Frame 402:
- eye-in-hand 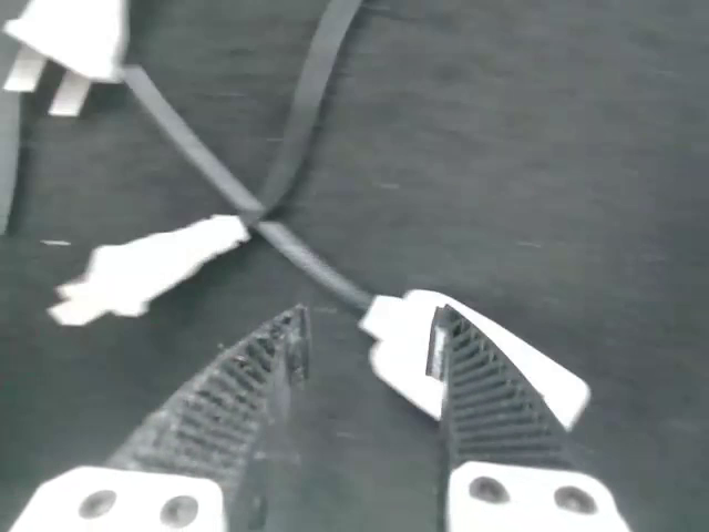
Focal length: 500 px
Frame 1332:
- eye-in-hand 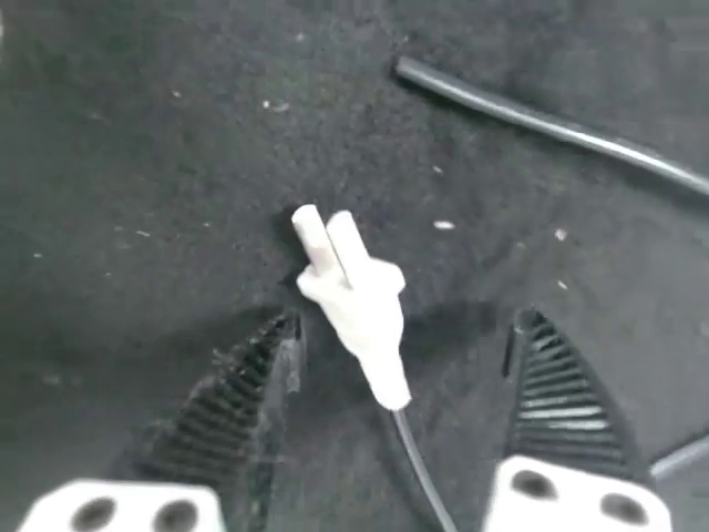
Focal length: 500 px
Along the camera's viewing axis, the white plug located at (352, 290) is 11.1 centimetres out.
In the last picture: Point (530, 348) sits 10.9 centimetres from the camera.
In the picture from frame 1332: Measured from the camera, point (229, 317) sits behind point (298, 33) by 2.5 centimetres.
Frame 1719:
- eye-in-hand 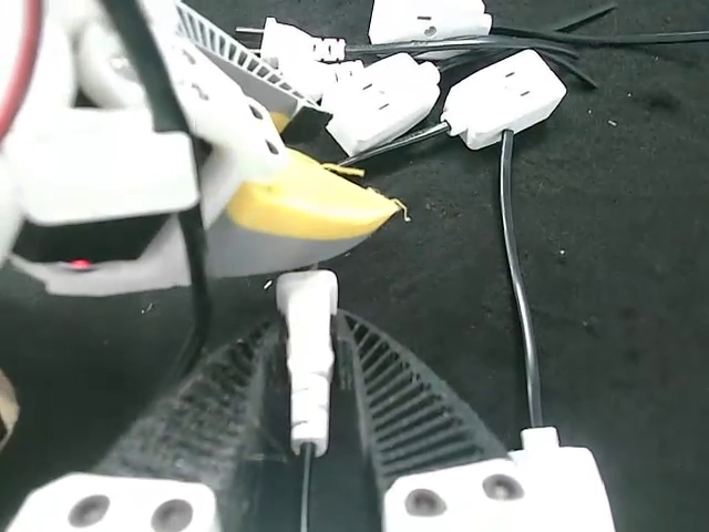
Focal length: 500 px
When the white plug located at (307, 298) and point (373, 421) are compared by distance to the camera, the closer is point (373, 421).
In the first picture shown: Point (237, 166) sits 15.0 centimetres from the camera.
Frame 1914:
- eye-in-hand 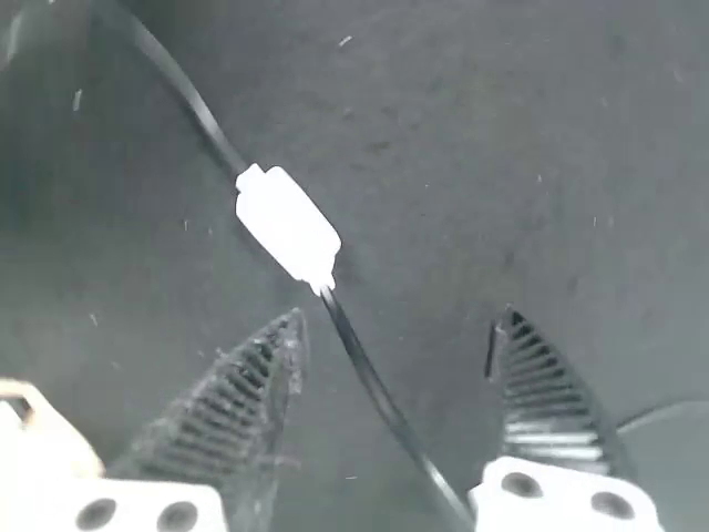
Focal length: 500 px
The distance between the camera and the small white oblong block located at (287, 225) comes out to 25.8 centimetres.
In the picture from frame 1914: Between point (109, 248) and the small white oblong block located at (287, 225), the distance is 8.5 centimetres.
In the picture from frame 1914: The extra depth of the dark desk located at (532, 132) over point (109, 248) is 4.2 centimetres.
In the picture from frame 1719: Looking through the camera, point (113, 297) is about 19.5 centimetres away.
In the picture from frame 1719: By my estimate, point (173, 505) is 7.2 centimetres from the camera.
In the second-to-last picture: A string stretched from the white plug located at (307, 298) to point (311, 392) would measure 2.3 centimetres.
